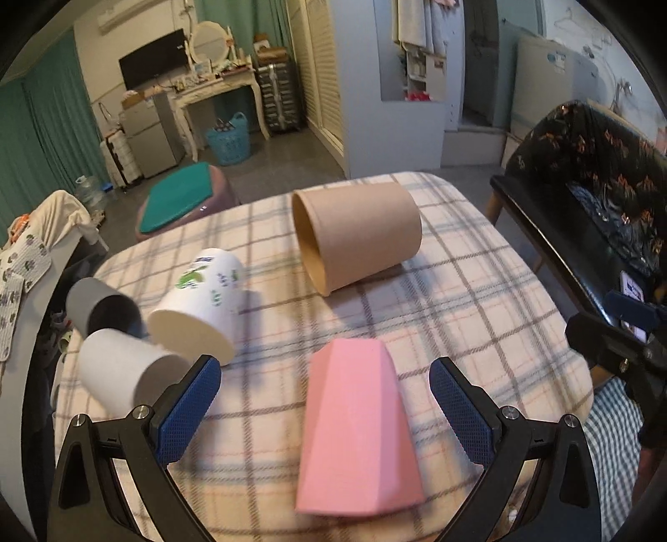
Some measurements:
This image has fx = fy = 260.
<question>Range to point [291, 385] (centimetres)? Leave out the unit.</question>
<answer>17.6</answer>
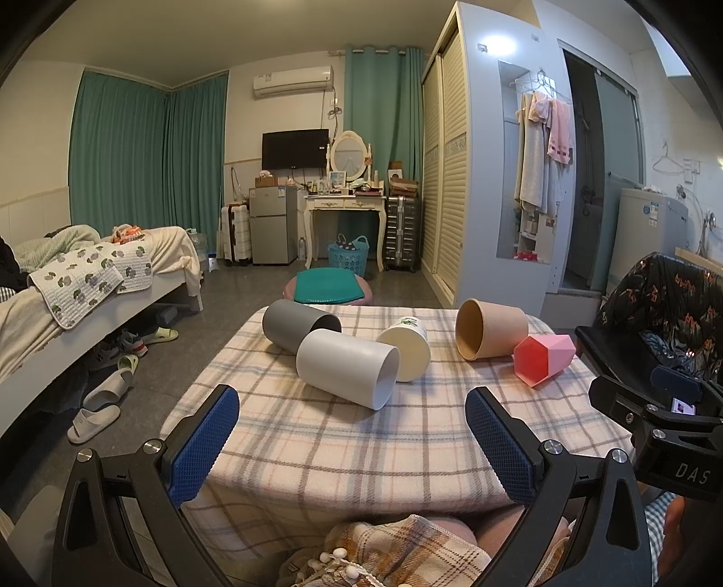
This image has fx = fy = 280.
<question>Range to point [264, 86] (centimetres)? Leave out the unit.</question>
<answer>216.5</answer>
